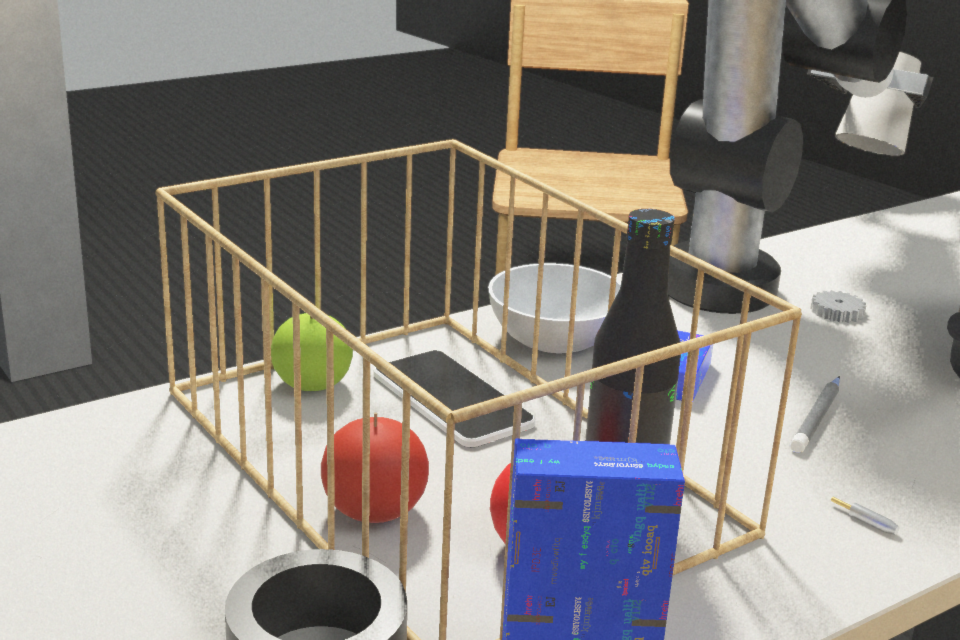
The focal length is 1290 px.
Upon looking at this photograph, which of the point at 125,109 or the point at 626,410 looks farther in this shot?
the point at 125,109

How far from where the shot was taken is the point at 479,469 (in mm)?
988

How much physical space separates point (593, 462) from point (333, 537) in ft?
0.786

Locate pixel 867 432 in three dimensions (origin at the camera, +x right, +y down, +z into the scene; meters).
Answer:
(0.321, 0.093, 1.066)

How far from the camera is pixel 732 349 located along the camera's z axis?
1196 millimetres

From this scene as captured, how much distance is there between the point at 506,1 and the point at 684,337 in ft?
15.816

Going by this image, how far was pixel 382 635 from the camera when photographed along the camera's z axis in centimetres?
73.3

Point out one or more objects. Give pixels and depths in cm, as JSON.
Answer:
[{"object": "bowl", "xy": [553, 305], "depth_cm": 123.4}, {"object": "gear", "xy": [838, 306], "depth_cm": 126.7}]

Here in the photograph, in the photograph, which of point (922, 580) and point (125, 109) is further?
point (125, 109)

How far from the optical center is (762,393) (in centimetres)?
112.0

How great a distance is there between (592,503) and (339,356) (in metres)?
0.413

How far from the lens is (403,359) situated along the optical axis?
3.710 feet

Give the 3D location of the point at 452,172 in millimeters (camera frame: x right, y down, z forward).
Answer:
(-25, -132, 1153)

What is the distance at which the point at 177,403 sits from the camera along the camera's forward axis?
1.060 metres

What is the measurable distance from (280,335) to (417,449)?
0.220 m

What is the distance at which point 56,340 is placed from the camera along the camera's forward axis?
299.5cm

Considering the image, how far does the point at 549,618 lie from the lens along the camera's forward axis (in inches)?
28.68

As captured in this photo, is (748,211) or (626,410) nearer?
(626,410)
